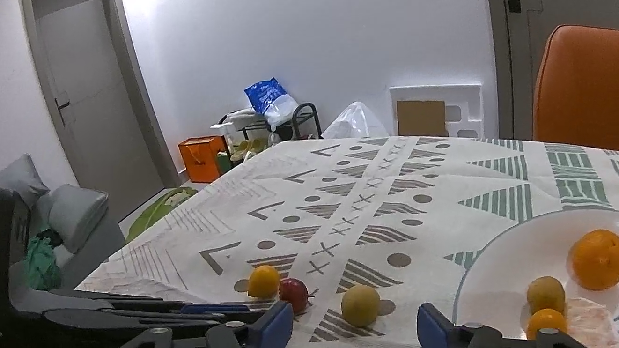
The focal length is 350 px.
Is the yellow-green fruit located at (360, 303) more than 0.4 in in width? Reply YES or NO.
YES

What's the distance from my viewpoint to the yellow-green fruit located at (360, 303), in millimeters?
223 mm

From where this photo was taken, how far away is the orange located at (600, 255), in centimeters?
18.4 cm

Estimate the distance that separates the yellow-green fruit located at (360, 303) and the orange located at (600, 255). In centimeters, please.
16.2 cm

